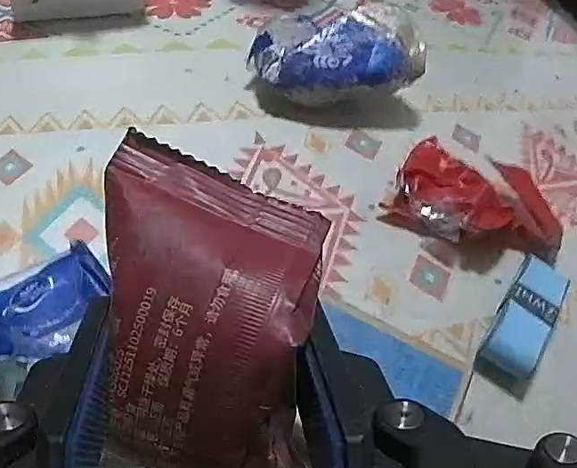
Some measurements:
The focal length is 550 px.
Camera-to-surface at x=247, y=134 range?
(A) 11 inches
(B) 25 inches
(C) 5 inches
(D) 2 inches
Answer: (A) 11 inches
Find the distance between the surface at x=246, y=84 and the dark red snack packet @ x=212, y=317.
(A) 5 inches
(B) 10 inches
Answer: (B) 10 inches
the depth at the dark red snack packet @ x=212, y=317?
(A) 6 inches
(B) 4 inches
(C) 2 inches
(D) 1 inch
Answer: (B) 4 inches
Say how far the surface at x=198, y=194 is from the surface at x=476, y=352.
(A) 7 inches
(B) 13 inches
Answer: (A) 7 inches
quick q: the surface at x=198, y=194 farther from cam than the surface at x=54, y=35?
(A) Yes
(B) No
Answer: (B) No
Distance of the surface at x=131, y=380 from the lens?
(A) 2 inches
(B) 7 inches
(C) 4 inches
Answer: (C) 4 inches
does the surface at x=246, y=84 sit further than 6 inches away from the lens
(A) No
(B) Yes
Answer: (B) Yes
